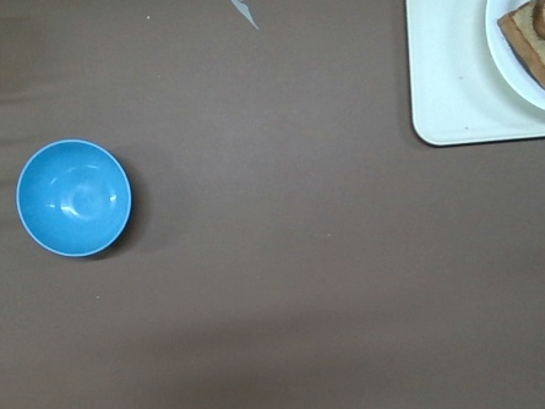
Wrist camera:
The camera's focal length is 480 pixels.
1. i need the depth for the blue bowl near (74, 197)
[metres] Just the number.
0.585
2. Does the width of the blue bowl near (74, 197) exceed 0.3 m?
no
